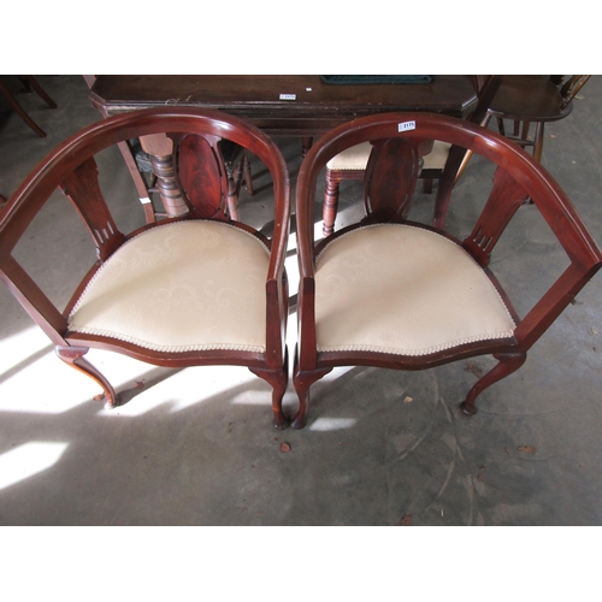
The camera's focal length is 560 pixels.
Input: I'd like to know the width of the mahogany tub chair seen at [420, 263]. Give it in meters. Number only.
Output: 0.67
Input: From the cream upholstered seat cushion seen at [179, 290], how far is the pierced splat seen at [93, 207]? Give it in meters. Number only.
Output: 0.29
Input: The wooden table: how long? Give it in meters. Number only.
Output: 0.98
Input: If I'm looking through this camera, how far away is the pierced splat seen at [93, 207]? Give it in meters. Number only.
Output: 1.34
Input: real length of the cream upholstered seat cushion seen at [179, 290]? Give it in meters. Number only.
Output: 0.45
